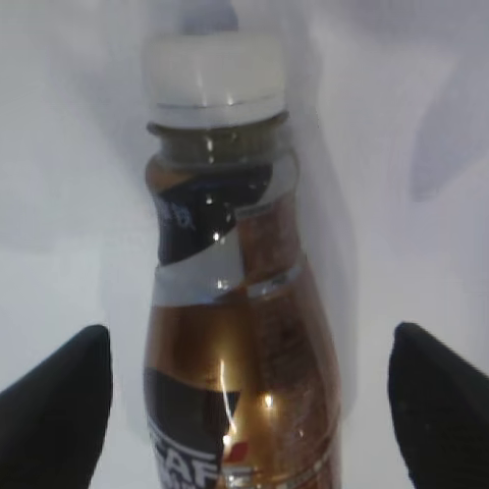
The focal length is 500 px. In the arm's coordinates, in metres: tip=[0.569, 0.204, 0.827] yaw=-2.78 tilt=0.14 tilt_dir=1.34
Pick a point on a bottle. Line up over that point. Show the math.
Bottle: pixel (231, 305)
Where the gripper would land: (250, 360)
Error right in the image: about -0.005 m
Error up in the image: about 0.014 m
Image right, in the arm's axes = (cos(yaw), sin(yaw)) = (cos(-2.78), sin(-2.78)) = (-0.935, -0.354)
Image up, in the arm's axes = (-sin(yaw), cos(yaw)) = (0.354, -0.935)
Move = error right * image right + error up * image up = -0.005 * (-0.935, -0.354) + 0.014 * (0.354, -0.935) = (0.010, -0.011) m
New position = tip + move = (0.569, 0.204) + (0.010, -0.011) = (0.579, 0.193) m
Length of the move = sqrt(0.010^2 + (-0.011)^2) = 0.015 m
Lined up already (within 0.02 m)? 0.015 < 0.02, so yes
